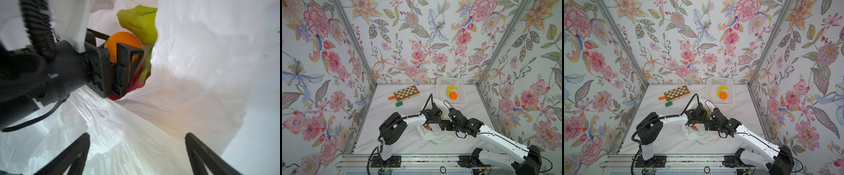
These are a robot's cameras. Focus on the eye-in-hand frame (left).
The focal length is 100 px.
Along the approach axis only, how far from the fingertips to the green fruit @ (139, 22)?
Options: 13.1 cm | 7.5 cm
13.1 cm
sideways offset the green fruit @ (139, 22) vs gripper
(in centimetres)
Right by 0.8 cm.
